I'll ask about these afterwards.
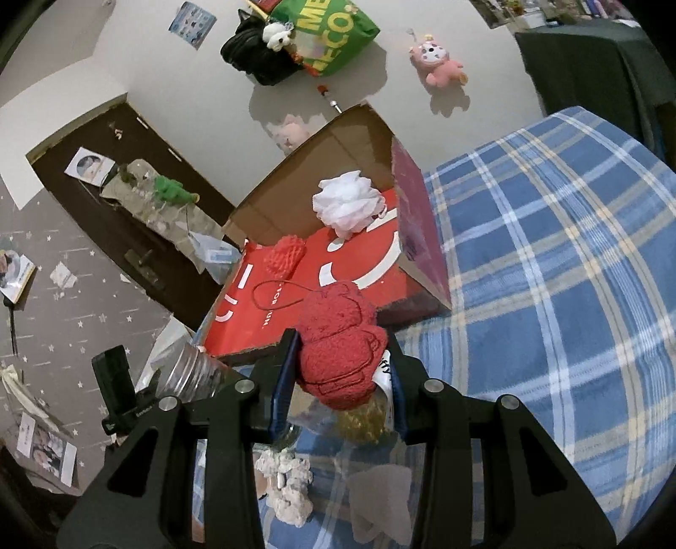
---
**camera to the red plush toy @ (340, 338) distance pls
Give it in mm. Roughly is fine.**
102

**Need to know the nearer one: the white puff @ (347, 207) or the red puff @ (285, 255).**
white puff

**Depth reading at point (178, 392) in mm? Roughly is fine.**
148

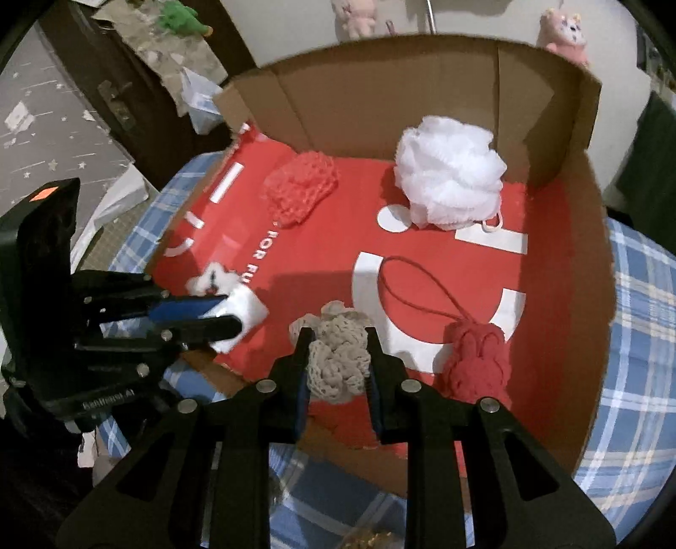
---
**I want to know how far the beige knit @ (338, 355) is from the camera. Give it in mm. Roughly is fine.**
98

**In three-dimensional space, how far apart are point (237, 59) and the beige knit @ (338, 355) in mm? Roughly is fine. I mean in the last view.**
1467

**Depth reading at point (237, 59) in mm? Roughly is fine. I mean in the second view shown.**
933

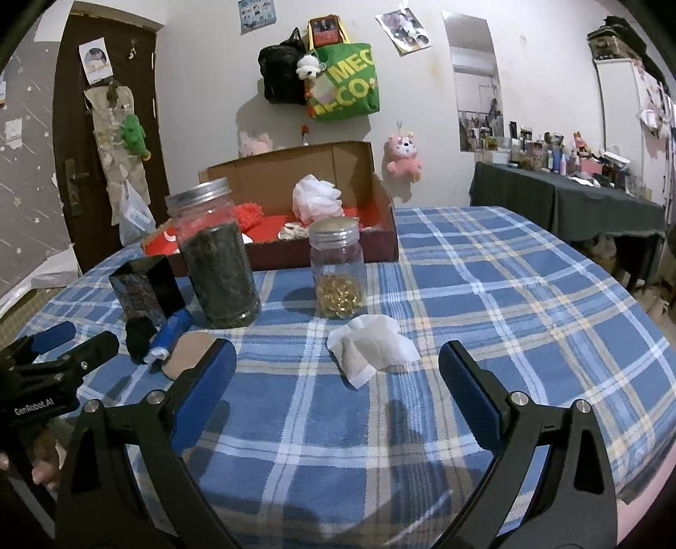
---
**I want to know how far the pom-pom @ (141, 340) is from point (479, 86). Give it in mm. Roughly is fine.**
1635

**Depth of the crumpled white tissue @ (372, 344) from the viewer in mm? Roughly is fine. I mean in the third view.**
163

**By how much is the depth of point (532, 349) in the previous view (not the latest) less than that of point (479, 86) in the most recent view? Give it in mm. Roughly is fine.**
861

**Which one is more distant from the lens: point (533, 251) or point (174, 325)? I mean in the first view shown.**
point (174, 325)

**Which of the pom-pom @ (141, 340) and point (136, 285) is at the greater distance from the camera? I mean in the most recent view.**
point (136, 285)

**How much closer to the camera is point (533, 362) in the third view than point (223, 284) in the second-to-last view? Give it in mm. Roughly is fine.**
101

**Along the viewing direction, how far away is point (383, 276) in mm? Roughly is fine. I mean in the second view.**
200

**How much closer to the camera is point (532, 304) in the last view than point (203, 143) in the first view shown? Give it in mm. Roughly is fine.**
1093

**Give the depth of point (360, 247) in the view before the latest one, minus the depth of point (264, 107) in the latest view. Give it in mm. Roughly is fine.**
-936

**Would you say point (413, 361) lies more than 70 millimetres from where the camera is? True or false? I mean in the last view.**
true

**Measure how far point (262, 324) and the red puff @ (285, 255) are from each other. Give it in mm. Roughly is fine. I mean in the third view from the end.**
116

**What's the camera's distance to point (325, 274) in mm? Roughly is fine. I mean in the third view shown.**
206

